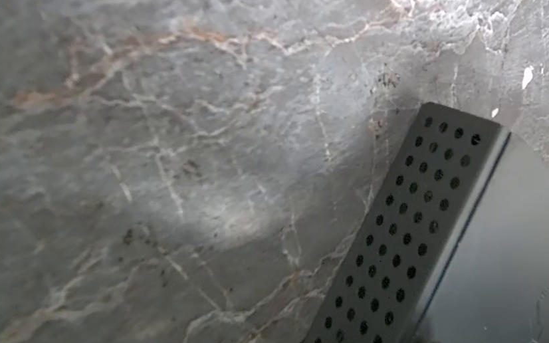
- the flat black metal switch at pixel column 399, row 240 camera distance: 9.8 cm
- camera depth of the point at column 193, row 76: 8.3 cm
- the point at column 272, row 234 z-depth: 10.0 cm
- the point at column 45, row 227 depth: 8.2 cm
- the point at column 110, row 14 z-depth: 7.5 cm
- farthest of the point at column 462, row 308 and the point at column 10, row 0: the point at column 462, row 308
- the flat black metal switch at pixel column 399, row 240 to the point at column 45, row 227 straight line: 6.5 cm
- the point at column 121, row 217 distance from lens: 8.6 cm
